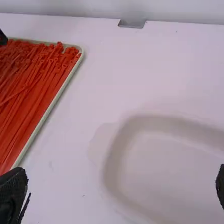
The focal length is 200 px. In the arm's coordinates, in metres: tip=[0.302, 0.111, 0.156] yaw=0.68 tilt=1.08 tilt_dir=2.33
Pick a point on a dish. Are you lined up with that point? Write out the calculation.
Dish: pixel (177, 158)
Where the gripper would land if lowered vertically: (148, 218)
Error right in the image ≈ 0.047 m
Error up in the image ≈ 0.074 m
Image right, in the arm's axes = (cos(yaw), sin(yaw)) = (cos(0.68), sin(0.68)) = (0.778, 0.629)
Image up, in the arm's axes = (-sin(yaw), cos(yaw)) = (-0.629, 0.778)
Move = error right · image right + error up · image up = 0.047 · (0.778, 0.629) + 0.074 · (-0.629, 0.778) = (-0.010, 0.087) m
Goal = tip + move = (0.302, 0.111) + (-0.010, 0.087) = (0.292, 0.198) m
Distance to move = √((-0.010)² + 0.087²) = 0.088 m
Lined up (within 0.02 m)? 0.088 ≥ 0.02, so no
